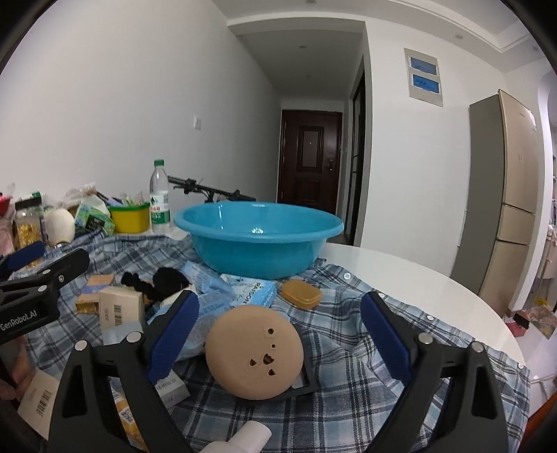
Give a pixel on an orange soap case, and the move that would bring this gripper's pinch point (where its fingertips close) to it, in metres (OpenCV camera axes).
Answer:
[301, 294], offset (0.035, 0.055, 0.179)

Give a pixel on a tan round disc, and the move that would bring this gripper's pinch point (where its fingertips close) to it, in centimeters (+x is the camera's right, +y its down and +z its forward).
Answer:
(254, 352), offset (-1.9, 5.8, 2.2)

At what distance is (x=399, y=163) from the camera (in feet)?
4.464

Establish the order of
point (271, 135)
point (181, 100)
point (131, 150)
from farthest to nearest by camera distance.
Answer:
point (271, 135)
point (181, 100)
point (131, 150)

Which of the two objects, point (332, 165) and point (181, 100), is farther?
point (332, 165)

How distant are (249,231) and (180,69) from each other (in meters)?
1.256

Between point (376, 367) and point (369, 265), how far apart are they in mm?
305

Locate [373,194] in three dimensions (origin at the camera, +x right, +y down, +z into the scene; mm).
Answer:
(722, -286, 1478)

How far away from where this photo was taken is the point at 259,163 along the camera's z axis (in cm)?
297.8

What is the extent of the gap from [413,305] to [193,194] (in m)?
1.521

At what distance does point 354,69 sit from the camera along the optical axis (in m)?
1.969

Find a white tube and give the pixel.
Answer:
(240, 441)

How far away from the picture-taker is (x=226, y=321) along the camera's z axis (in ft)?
0.538

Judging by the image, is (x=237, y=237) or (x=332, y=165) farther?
(x=332, y=165)

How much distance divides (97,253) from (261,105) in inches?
116.75

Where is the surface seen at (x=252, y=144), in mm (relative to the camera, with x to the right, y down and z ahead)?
(-318, -1142, 2599)

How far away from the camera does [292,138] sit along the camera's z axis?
399.1 cm

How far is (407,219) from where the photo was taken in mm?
1455

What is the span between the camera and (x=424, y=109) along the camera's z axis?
1.172 m

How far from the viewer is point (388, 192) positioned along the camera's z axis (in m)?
1.441
